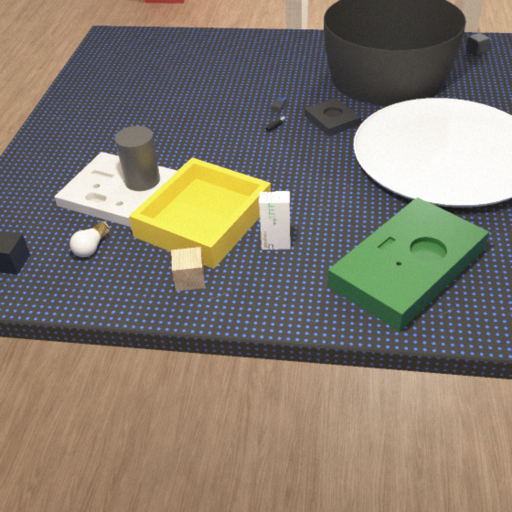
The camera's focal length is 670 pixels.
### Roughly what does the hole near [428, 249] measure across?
41 millimeters

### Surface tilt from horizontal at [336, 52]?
84 degrees

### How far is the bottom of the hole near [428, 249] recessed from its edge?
7 millimeters

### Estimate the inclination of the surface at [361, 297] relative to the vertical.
0 degrees

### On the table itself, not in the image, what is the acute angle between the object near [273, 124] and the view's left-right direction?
47 degrees

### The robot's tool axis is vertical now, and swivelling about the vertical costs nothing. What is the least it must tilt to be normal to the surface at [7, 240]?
0 degrees

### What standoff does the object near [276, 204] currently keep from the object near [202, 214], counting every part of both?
24 millimeters

